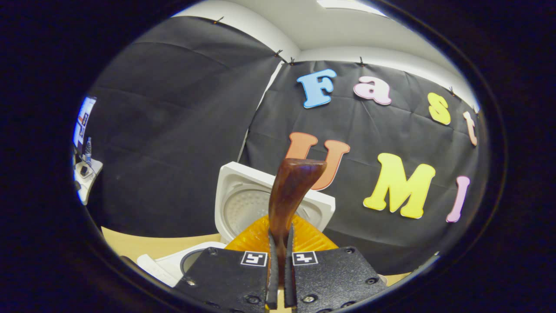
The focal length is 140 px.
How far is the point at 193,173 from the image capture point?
2.076 ft

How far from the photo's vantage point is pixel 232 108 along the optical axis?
73.1 centimetres

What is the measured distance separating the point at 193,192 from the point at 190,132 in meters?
0.360

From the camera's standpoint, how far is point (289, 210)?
91 mm

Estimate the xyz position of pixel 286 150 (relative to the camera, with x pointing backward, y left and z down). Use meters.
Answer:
(-0.721, -0.039, -0.049)

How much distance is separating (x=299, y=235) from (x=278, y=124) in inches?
29.21

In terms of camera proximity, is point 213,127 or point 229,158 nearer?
point 213,127

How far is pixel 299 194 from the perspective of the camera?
88 millimetres

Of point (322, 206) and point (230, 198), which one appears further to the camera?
point (230, 198)

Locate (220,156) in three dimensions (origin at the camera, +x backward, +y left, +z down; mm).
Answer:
(-726, 324, -14)

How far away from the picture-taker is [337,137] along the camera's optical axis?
63.9cm

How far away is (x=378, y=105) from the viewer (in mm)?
565

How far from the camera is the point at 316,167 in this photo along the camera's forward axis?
8.6 cm

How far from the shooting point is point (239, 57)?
0.665m

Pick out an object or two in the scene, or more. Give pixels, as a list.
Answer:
- lid (243,204)

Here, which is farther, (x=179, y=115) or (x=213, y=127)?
(x=213, y=127)

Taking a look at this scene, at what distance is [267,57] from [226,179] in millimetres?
1082

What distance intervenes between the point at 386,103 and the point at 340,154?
0.455m
